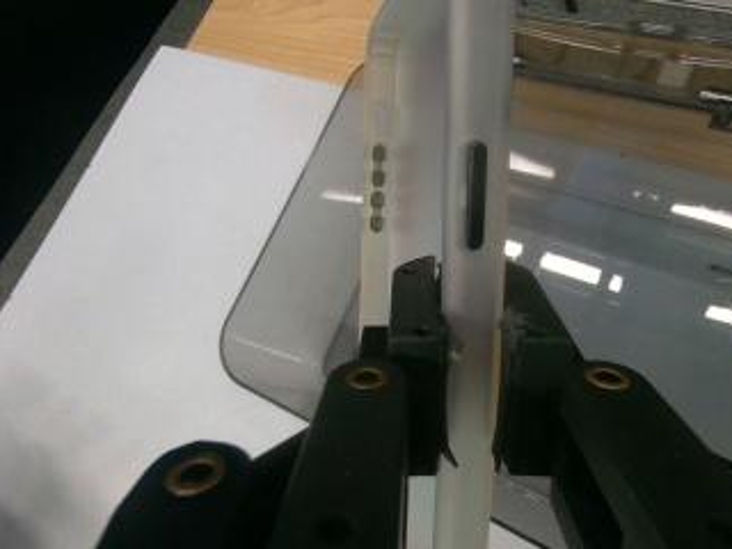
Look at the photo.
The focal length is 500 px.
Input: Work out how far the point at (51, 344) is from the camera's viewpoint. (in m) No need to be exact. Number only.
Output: 0.40
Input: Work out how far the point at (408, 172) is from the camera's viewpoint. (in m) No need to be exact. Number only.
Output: 0.17
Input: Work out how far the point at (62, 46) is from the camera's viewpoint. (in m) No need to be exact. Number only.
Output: 1.25
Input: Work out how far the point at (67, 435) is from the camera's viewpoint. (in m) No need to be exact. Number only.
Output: 0.37
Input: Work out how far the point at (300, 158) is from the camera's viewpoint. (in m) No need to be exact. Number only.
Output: 0.36
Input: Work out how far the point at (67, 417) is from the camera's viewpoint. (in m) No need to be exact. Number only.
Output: 0.37
